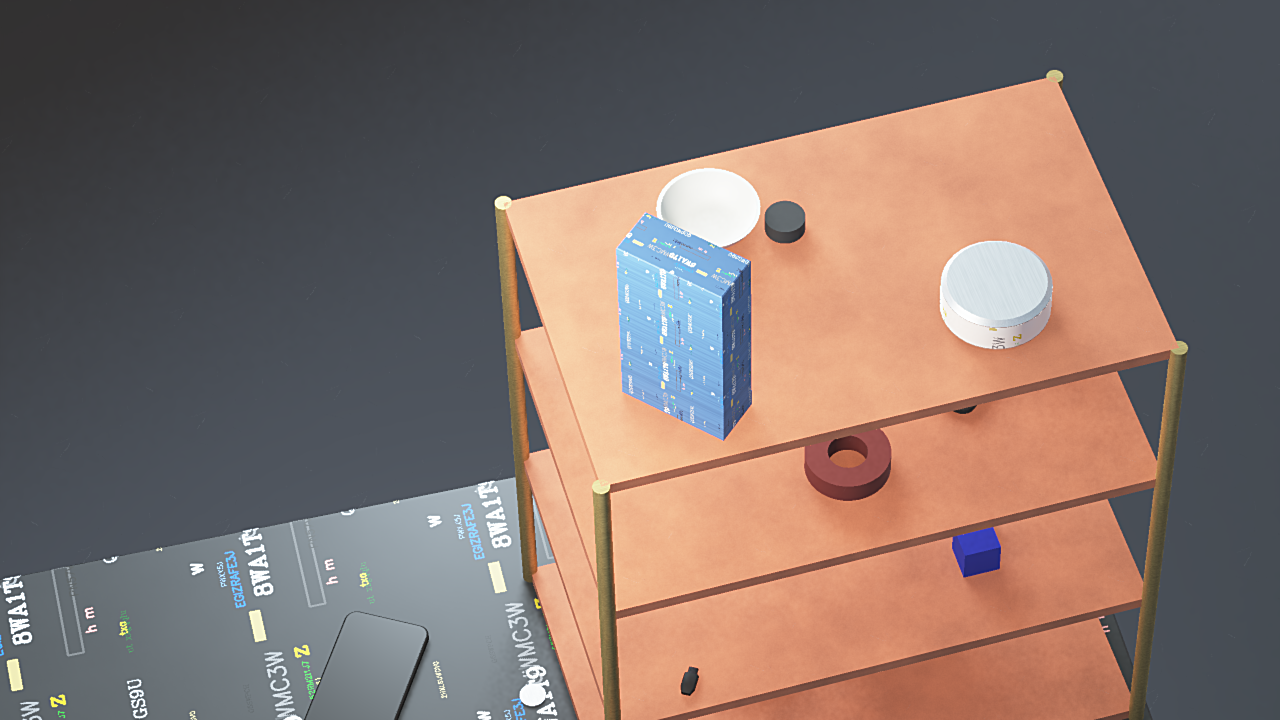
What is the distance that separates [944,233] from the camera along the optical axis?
11.325 feet

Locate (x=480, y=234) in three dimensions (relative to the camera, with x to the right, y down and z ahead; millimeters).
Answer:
(-186, -147, 5181)

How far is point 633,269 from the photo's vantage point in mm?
3234

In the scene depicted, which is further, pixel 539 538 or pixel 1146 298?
pixel 539 538

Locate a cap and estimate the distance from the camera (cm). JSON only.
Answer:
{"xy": [785, 222], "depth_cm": 344.4}

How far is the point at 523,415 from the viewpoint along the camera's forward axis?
12.105 feet

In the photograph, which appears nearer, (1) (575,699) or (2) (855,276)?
(2) (855,276)

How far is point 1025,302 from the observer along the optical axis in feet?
11.033

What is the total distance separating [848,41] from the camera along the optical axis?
210.80 inches

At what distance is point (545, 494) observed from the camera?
371.6 cm

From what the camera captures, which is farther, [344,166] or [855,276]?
[344,166]

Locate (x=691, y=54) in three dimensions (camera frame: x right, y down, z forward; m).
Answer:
(0.062, -0.368, 5.347)

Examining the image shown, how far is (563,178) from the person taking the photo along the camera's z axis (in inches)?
205.93

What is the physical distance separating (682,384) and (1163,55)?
2142mm

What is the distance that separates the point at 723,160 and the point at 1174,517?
5.035 ft

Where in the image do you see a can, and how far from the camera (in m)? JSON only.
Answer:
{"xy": [996, 295], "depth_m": 3.368}

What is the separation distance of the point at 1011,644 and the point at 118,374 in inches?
61.76

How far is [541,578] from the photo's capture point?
3.865m

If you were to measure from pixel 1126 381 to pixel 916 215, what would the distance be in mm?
1603
